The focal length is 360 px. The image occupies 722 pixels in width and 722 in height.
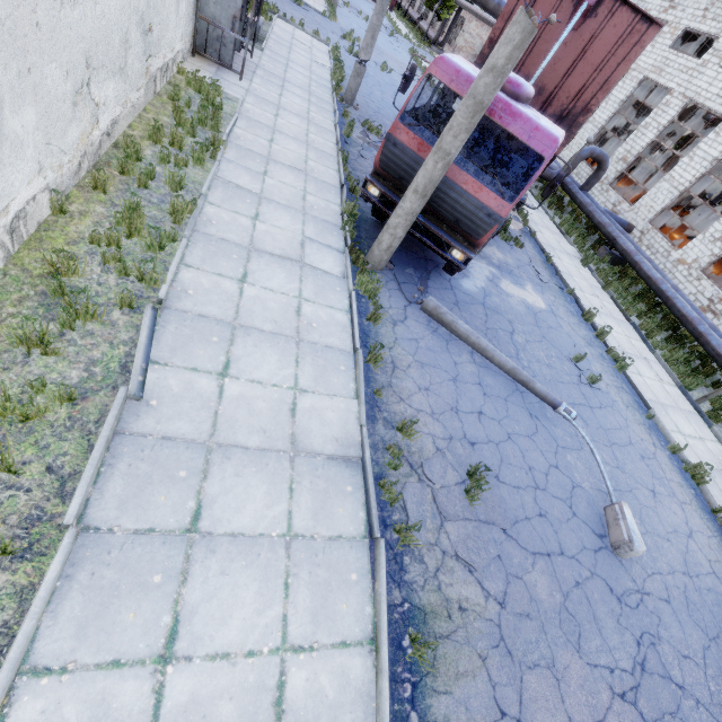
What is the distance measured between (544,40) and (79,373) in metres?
11.2

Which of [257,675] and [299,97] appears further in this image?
[299,97]

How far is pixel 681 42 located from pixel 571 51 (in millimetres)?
35682

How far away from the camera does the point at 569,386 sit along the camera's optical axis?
888cm

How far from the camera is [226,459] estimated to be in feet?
14.0

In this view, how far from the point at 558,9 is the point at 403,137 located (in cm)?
479

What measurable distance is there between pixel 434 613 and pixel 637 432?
25.5 ft

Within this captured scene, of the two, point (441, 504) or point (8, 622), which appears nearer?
point (8, 622)

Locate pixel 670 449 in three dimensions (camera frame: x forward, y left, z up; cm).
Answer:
(912, -782, -224)

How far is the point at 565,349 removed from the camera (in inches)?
397

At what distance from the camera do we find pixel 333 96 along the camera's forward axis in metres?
14.7

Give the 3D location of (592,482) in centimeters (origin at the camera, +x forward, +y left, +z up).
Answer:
(701, -450, -235)

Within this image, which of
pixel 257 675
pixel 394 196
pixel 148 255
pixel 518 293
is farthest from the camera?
pixel 518 293

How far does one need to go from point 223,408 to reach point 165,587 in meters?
1.97

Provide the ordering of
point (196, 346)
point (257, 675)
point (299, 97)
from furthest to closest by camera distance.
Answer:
1. point (299, 97)
2. point (196, 346)
3. point (257, 675)

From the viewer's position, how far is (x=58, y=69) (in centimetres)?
467

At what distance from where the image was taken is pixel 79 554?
10.5ft

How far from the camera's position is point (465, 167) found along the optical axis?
6.96 m

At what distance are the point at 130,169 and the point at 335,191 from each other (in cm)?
499

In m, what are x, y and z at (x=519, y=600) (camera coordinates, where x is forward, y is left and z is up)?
(4.80, -2.11, -3.19)

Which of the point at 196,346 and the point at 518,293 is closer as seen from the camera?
the point at 196,346

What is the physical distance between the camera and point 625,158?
74.7ft

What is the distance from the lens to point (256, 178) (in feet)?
27.5
